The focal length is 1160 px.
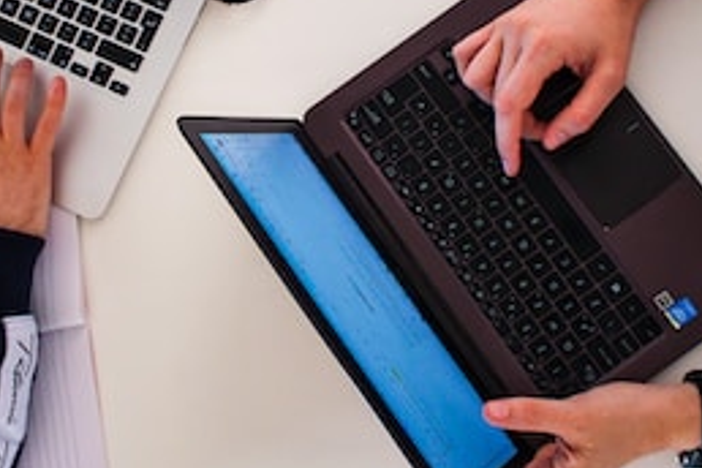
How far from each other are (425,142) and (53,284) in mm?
340

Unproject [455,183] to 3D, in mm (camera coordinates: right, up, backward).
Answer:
(85, 42, -958)

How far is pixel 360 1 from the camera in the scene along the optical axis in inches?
39.4

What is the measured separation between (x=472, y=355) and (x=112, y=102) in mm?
371

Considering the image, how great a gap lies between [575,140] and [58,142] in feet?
1.43

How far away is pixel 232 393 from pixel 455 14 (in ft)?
1.21

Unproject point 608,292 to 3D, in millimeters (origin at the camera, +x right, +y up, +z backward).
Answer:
(203, -45, -946)

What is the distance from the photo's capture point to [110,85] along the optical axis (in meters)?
0.99

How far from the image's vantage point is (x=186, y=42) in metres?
0.99

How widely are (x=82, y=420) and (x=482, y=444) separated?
33 cm

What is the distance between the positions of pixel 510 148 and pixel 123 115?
33cm

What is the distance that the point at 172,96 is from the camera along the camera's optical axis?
0.99 m

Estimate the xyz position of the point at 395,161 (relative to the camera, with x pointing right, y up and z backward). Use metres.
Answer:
(0.04, 0.06, -0.96)

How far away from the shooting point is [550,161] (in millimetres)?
957

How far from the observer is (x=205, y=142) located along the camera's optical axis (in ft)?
2.69

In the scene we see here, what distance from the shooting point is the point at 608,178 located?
0.96 m

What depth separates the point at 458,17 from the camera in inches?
38.6

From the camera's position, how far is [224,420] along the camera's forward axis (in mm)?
979
